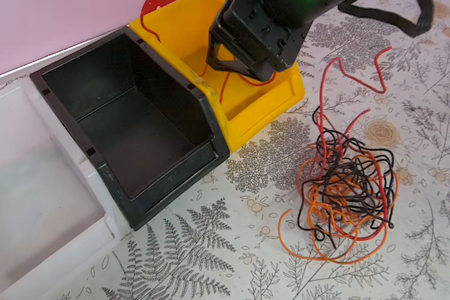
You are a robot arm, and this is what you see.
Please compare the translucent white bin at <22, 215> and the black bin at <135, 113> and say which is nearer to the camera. translucent white bin
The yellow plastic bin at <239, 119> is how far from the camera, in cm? 34.3
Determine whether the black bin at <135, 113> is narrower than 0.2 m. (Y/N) Y
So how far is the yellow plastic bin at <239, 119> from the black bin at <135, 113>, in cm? 13.9
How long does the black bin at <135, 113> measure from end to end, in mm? 185
